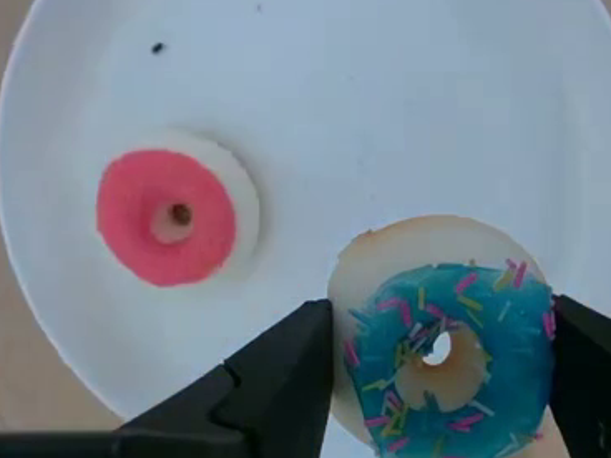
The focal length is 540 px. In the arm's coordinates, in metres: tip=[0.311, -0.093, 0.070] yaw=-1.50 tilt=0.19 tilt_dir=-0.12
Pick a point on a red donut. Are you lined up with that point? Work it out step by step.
Red donut: at (165, 203)
Spot straight below the gripper: (430, 309)
Error right in the image ≈ -0.073 m
Error up in the image ≈ 0.014 m
Image right, in the arm's axes = (cos(yaw), sin(yaw)) = (cos(-1.50), sin(-1.50)) = (0.071, -0.997)
Image up, in the arm's axes = (-sin(yaw), cos(yaw)) = (0.997, 0.071)
Move = error right · image right + error up · image up = -0.073 · (0.071, -0.997) + 0.014 · (0.997, 0.071) = (0.009, 0.074) m
Target = tip + move = (0.311, -0.093) + (0.009, 0.074) = (0.320, -0.019) m
Length of the move = √(0.009² + 0.074²) = 0.075 m
Lined up (within 0.02 m)? 0.075 ≥ 0.02, so no
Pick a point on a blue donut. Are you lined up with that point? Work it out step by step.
Blue donut: at (437, 445)
Spot straight below the gripper: (430, 309)
Error right in the image ≈ 0.000 m
Error up in the image ≈ -0.021 m
Image right, in the arm's axes = (cos(yaw), sin(yaw)) = (cos(-1.50), sin(-1.50)) = (0.071, -0.997)
Image up, in the arm's axes = (-sin(yaw), cos(yaw)) = (0.997, 0.071)
Move = error right · image right + error up · image up = 0.000 · (0.071, -0.997) + (-0.021) · (0.997, 0.071) = (-0.021, -0.001) m
Target = tip + move = (0.311, -0.093) + (-0.021, -0.001) = (0.290, -0.094) m
Length of the move = √((-0.021)² + (-0.001)²) = 0.021 m
Lined up (within 0.02 m)? 0.021 ≥ 0.02, so no
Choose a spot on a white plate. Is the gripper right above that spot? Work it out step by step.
White plate: at (394, 55)
Spot straight below the gripper: (430, 309)
Error right in the image ≈ -0.004 m
Error up in the image ≈ 0.058 m
Image right, in the arm's axes = (cos(yaw), sin(yaw)) = (cos(-1.50), sin(-1.50)) = (0.071, -0.997)
Image up, in the arm's axes = (-sin(yaw), cos(yaw)) = (0.997, 0.071)
Move = error right · image right + error up · image up = -0.004 · (0.071, -0.997) + 0.058 · (0.997, 0.071) = (0.058, 0.008) m
Target = tip + move = (0.311, -0.093) + (0.058, 0.008) = (0.369, -0.085) m
Length of the move = √(0.058² + 0.008²) = 0.059 m
Lined up (within 0.02 m)? 0.059 ≥ 0.02, so no
